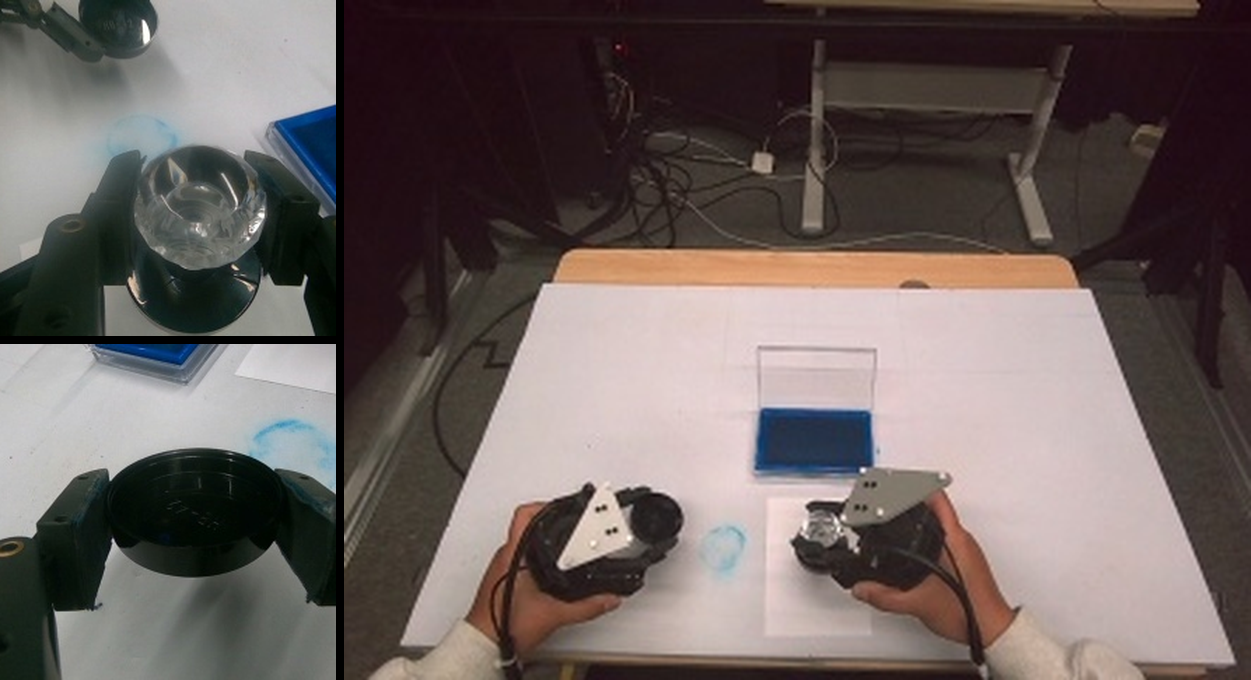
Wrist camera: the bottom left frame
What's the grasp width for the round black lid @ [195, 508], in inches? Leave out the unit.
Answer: 1.8
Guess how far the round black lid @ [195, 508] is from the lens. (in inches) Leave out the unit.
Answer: 3.8
